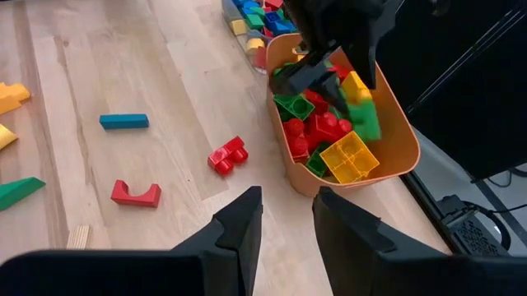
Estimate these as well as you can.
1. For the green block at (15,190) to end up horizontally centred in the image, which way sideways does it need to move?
right
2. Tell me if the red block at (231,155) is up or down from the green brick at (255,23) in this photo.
down
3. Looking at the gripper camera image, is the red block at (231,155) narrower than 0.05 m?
yes
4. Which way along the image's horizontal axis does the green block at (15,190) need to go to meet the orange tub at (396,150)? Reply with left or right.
right
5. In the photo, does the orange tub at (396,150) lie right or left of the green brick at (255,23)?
right
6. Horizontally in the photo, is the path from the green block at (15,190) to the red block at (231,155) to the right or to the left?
right
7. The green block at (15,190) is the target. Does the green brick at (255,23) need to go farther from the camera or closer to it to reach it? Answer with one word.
closer
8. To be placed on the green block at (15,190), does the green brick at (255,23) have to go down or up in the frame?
down
